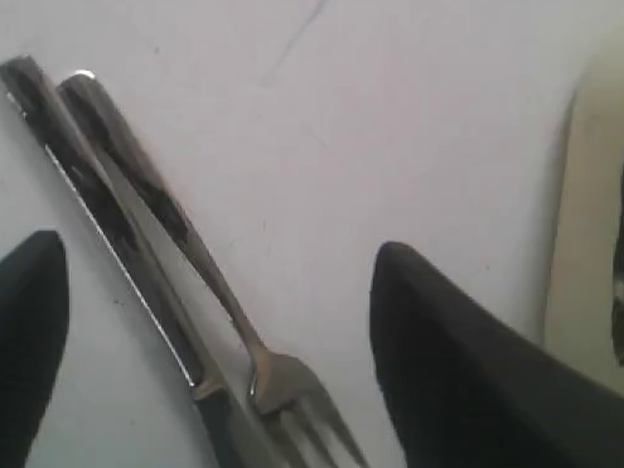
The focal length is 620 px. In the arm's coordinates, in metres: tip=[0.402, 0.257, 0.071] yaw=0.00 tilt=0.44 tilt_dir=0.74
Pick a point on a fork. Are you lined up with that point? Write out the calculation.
Fork: pixel (211, 275)
Where the gripper would land: (161, 247)
Offset right in the image ≈ 0.016 m
Offset up in the image ≈ -0.010 m
Image right, in the arm's axes = (cos(yaw), sin(yaw)) = (cos(0.00), sin(0.00)) = (1.000, 0.000)
Image up, in the arm's axes = (-sin(yaw), cos(yaw)) = (0.000, 1.000)
Move = offset right × image right + offset up × image up = 0.016 × (1.000, 0.000) + (-0.010) × (0.000, 1.000) = (0.016, -0.010) m
New position = tip + move = (0.402, 0.257) + (0.016, -0.010) = (0.418, 0.247) m
Distance to move = √(0.016² + (-0.010)²) = 0.019 m
Lined up (within 0.02 m)? 0.019 < 0.02, so yes
